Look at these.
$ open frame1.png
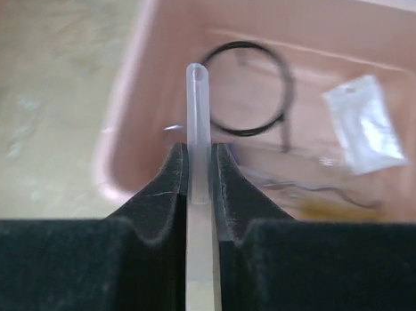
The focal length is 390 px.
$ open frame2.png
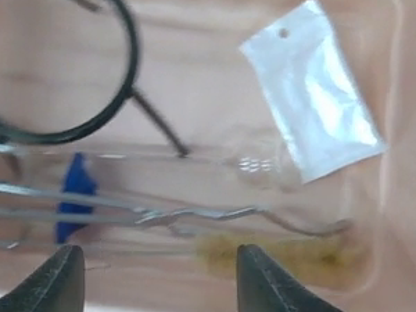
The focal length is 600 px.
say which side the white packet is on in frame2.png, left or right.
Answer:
Right.
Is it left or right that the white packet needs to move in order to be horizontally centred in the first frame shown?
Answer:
Left.
